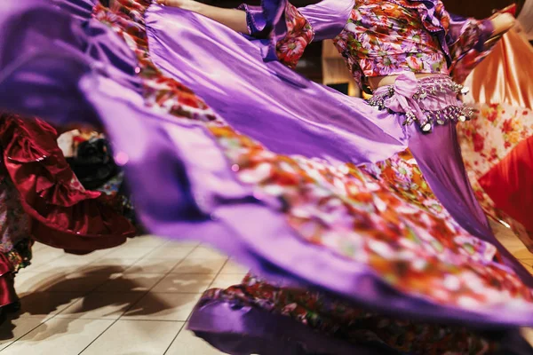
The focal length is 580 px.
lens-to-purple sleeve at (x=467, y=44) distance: 1.86 meters.
